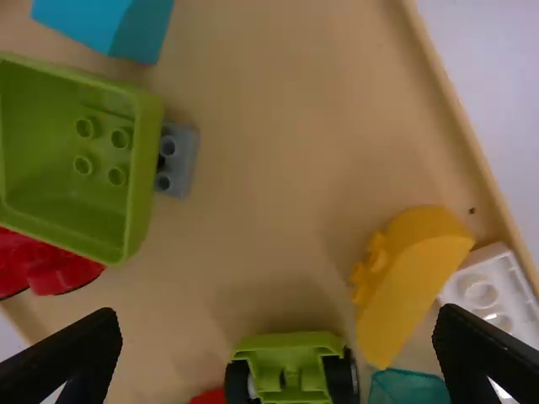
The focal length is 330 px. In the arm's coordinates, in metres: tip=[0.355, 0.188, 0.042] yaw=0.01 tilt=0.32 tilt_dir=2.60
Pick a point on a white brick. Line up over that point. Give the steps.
White brick: pixel (493, 295)
Going straight down, the gripper lands at: (315, 239)
Gap right in the image ≈ 0.073 m
Gap up in the image ≈ -0.011 m
Image right, in the arm's axes = (cos(yaw), sin(yaw)) = (cos(0.01), sin(0.01)) = (1.000, 0.010)
Image up, in the arm's axes = (-sin(yaw), cos(yaw)) = (-0.010, 1.000)
Move = gap right * image right + gap up * image up = 0.073 * (1.000, 0.010) + (-0.011) * (-0.010, 1.000) = (0.073, -0.010) m
Target = tip + move = (0.355, 0.188) + (0.073, -0.010) = (0.428, 0.178) m
Length of the move = sqrt(0.073^2 + (-0.010)^2) = 0.074 m
Already lined up (within 0.02 m)? 0.074 >= 0.02, so no
